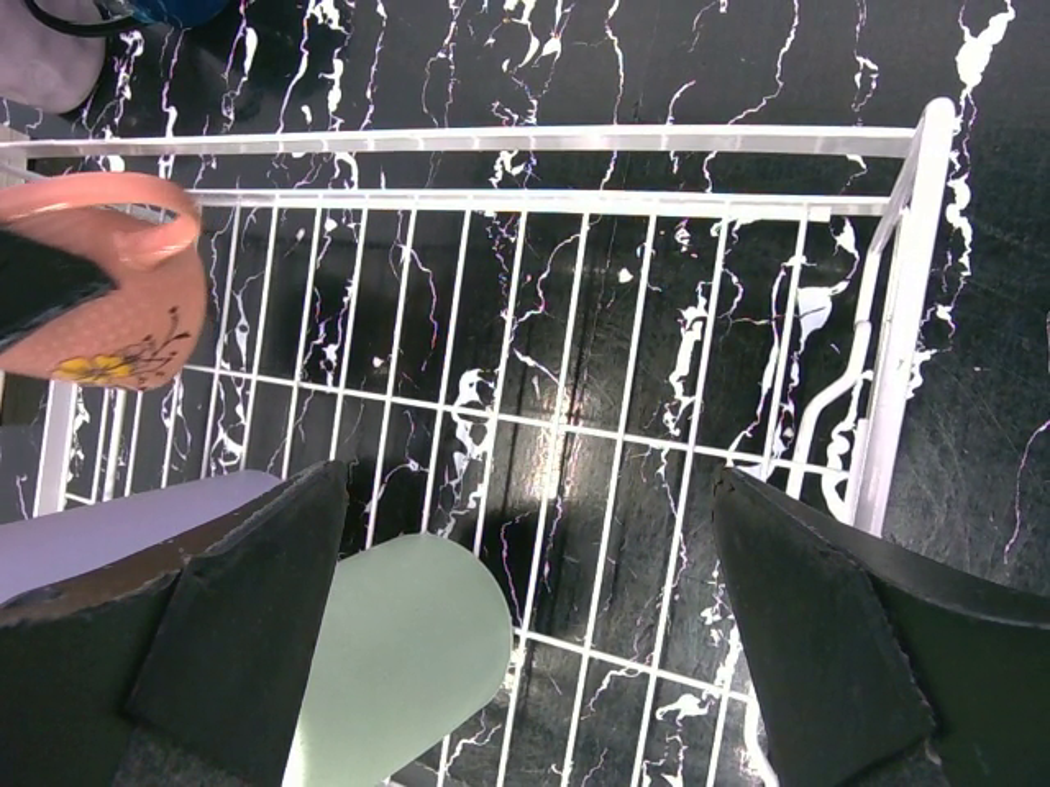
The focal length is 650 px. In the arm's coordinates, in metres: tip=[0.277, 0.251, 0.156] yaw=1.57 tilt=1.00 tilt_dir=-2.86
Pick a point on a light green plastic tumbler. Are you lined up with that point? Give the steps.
Light green plastic tumbler: at (414, 640)
Where the gripper would land if lowered straight down: (659, 464)
Error right in the picture ≈ -0.060 m
Error up in the picture ≈ -0.055 m
Picture right, in the arm's axes = (cos(yaw), sin(yaw)) = (cos(1.57), sin(1.57)) = (0.001, 1.000)
Picture up, in the arm's axes = (-sin(yaw), cos(yaw)) = (-1.000, 0.001)
Move = error right × picture right + error up × picture up = -0.060 × (0.001, 1.000) + (-0.055) × (-1.000, 0.001) = (0.055, -0.060) m
New position = tip + move = (0.277, 0.251) + (0.055, -0.060) = (0.332, 0.191) m
Distance to move = √(0.055² + (-0.060)²) = 0.081 m
Lined up (within 0.02 m)? 0.081 ≥ 0.02, so no
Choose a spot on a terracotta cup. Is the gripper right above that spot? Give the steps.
Terracotta cup: at (128, 336)
Where the gripper would land if lowered straight down: (659, 464)
Error right in the picture ≈ -0.199 m
Error up in the picture ≈ 0.055 m
Picture right, in the arm's axes = (cos(yaw), sin(yaw)) = (cos(1.57), sin(1.57)) = (0.001, 1.000)
Picture up, in the arm's axes = (-sin(yaw), cos(yaw)) = (-1.000, 0.001)
Move = error right × picture right + error up × picture up = -0.199 × (0.001, 1.000) + 0.055 × (-1.000, 0.001) = (-0.055, -0.199) m
New position = tip + move = (0.277, 0.251) + (-0.055, -0.199) = (0.222, 0.052) m
Distance to move = √((-0.055)² + (-0.199)²) = 0.206 m
Lined up (within 0.02 m)? 0.206 ≥ 0.02, so no
